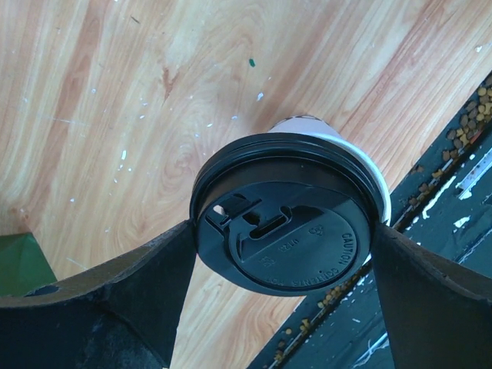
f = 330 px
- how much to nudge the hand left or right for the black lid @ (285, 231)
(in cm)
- 0.1 centimeters right
